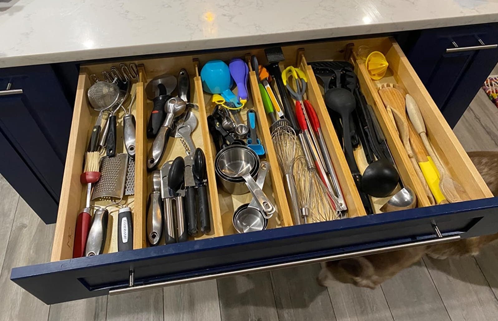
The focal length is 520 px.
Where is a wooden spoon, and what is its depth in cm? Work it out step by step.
Pixel: (444, 175)
Endpoints: (406, 96), (457, 200)
Size in pixels = sqrt((457 - 406)**2 + (200 - 96)**2) = 116 px
Physical size ~ 22.7 cm
Depth = focal length * physical size / size in pixels = 520 * 22.7 / 116 = 101.8 cm
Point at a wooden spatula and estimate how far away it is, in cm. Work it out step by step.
Pixel: (418, 150)
Endpoints: (386, 83), (440, 203)
Size in pixels = sqrt((440 - 386)**2 + (203 - 83)**2) = 132 px
Physical size ~ 27.1 cm
Depth = focal length * physical size / size in pixels = 520 * 27.1 / 132 = 106.8 cm
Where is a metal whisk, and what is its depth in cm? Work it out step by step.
Pixel: (287, 164)
Endpoints: (282, 126), (296, 223)
Size in pixels = sqrt((296 - 282)**2 + (223 - 126)**2) = 98 px
Physical size ~ 20.4 cm
Depth = focal length * physical size / size in pixels = 520 * 20.4 / 98 = 108.2 cm
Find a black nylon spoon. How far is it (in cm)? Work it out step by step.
Pixel: (345, 110)
Endpoints: (336, 88), (367, 213)
Size in pixels = sqrt((367 - 336)**2 + (213 - 88)**2) = 129 px
Physical size ~ 27.3 cm
Depth = focal length * physical size / size in pixels = 520 * 27.3 / 129 = 110.0 cm
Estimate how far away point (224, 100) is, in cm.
113.2
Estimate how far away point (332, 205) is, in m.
1.005
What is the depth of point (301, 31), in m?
1.073
